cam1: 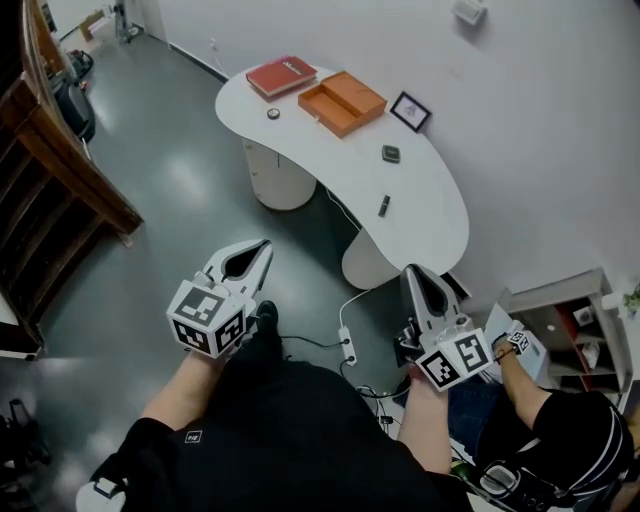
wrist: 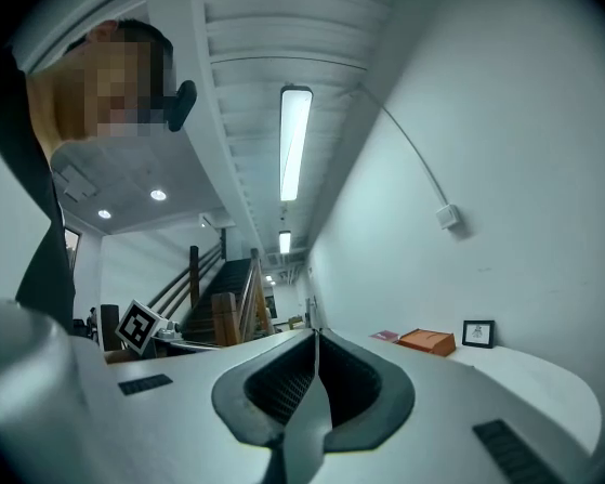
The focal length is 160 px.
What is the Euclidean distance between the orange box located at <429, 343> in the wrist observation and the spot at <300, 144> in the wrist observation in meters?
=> 1.47 meters
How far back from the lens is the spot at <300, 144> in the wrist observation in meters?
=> 1.17 meters
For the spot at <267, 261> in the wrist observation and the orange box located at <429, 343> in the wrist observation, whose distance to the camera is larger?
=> The spot at <267, 261> in the wrist observation
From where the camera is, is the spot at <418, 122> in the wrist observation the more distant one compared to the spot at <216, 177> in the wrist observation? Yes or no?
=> No
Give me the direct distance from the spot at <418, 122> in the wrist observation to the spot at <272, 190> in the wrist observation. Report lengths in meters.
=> 1.87 meters
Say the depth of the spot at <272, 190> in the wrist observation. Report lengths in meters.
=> 2.21 meters
